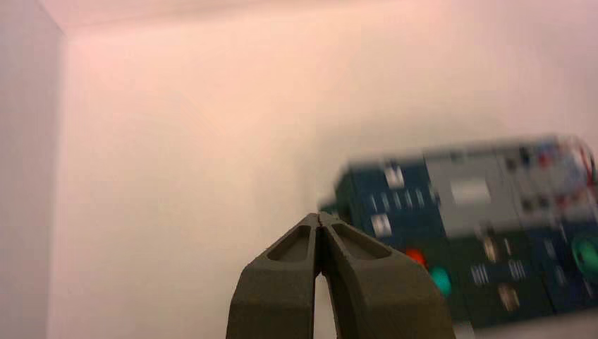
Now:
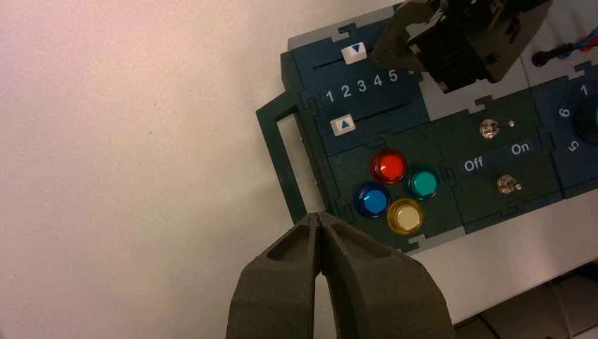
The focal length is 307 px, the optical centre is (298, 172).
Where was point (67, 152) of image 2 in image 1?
[161, 208]
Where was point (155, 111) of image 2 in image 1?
[235, 192]
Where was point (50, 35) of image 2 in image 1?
[178, 128]
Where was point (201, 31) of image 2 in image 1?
[281, 143]
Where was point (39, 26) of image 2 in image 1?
[173, 121]
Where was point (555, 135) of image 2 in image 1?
[543, 264]
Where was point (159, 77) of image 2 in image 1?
[244, 168]
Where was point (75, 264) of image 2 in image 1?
[134, 302]
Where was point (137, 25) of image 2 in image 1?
[238, 132]
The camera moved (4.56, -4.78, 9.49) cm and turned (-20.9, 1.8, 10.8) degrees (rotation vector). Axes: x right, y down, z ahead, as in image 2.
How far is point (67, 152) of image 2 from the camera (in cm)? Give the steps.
Match in image 1: (161, 208)
Lens distortion: small
Corrected for the turn = (161, 208) rotated by (20.9, -1.8, -10.8) degrees = (147, 122)
Shift in x = 147 - 67 = 80 px
Pixels from centre = 147 - 298 = -151 px
Depth = (focal length · move right - pixels from centre · move ahead) / shift = (307 · 4.56 - (-151) · 9.49) / 80 = (1399.92 - (-1432.99)) / 80 = 2832.91 / 80 = 35.4 cm
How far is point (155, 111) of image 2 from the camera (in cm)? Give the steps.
Match in image 1: (235, 192)
Lens distortion: small
Corrected for the turn = (235, 192) rotated by (20.9, -1.8, -10.8) degrees = (216, 91)
Shift in x = 216 - 155 = 61 px
Pixels from centre = 216 - 298 = -82 px
Depth = (focal length · move right - pixels from centre · move ahead) / shift = (307 · 4.56 - (-82) · 9.49) / 61 = (1399.92 - (-778.18)) / 61 = 2178.1 / 61 = 35.7 cm
